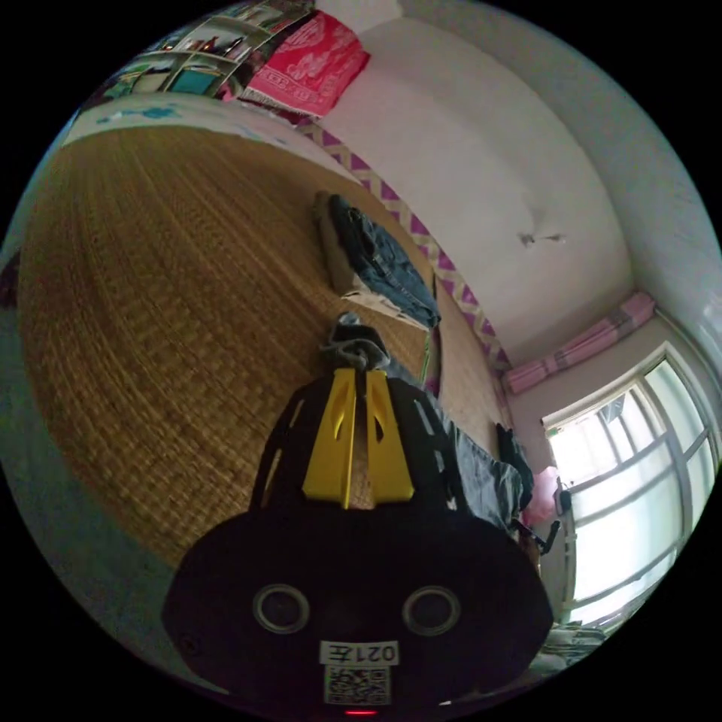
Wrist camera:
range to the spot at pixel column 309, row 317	0.29 m
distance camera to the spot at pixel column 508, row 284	1.72 m
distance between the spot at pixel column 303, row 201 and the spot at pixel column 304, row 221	0.13 m
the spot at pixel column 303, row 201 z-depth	0.45 m
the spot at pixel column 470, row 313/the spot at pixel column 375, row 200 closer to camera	the spot at pixel column 375, row 200
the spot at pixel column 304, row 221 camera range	0.40 m
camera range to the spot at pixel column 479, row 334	2.12 m
